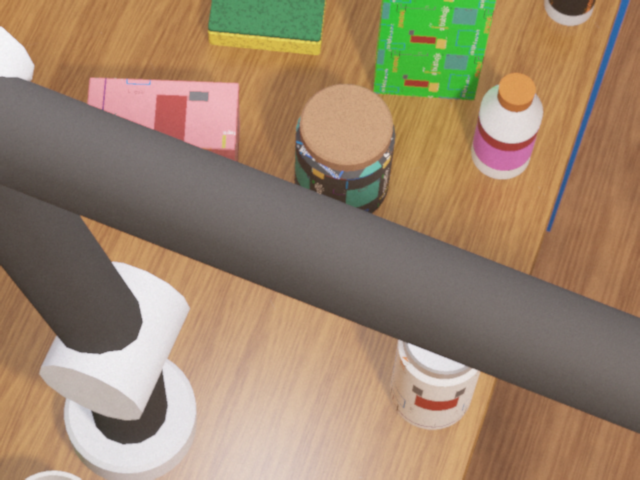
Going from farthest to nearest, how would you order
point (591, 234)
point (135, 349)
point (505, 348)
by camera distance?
point (591, 234)
point (135, 349)
point (505, 348)

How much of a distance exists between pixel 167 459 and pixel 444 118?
0.40 metres

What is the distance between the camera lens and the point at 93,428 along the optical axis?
133.2 cm

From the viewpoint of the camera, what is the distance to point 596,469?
7.632ft

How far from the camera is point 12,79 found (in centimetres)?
95.6

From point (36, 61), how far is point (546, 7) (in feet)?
1.52

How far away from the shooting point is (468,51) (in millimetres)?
1437

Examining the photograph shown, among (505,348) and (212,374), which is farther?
(212,374)

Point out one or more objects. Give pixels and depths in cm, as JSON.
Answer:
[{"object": "bottle", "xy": [507, 127], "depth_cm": 140.4}]

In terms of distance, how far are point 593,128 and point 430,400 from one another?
1.32 m

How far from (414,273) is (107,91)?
0.56 meters

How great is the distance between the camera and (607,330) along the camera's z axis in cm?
92.8

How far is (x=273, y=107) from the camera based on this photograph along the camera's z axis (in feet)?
4.93

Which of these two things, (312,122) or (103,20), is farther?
(103,20)

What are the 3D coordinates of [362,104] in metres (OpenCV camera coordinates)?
(0.035, -0.110, 1.382)

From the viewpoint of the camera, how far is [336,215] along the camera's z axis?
0.94m

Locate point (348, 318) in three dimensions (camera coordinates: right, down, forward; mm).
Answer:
(16, 44, 954)

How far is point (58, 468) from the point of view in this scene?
1.35 meters
